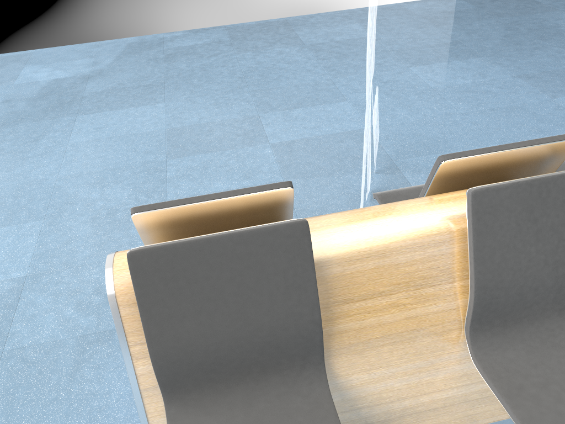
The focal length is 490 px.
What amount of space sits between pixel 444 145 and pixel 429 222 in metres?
2.02

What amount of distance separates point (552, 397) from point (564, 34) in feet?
15.2

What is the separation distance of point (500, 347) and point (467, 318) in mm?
147

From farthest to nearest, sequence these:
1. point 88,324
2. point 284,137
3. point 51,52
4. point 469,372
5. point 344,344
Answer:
point 51,52
point 284,137
point 88,324
point 469,372
point 344,344

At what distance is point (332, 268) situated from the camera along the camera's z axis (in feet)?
4.75

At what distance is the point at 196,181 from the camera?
3.18 meters

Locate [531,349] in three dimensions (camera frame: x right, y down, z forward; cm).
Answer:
(79, 44, 155)

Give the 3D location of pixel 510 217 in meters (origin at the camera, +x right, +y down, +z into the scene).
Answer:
(0.66, 0.02, 1.43)

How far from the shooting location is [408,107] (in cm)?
383

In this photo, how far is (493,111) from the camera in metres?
3.67

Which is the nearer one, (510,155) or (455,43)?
(510,155)

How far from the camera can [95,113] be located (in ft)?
13.6

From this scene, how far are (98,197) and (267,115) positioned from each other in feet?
4.81

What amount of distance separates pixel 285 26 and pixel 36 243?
4.02 metres

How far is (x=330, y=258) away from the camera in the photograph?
1.44 m

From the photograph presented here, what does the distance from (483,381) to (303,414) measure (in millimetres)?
661

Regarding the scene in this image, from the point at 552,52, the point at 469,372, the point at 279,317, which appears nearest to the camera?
the point at 279,317

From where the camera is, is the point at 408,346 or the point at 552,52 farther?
the point at 552,52

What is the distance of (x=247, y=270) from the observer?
1336 mm

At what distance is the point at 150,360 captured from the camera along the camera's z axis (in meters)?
1.36

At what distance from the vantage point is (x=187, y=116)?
3.96 meters

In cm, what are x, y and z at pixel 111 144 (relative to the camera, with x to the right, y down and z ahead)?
(-128, -51, 367)
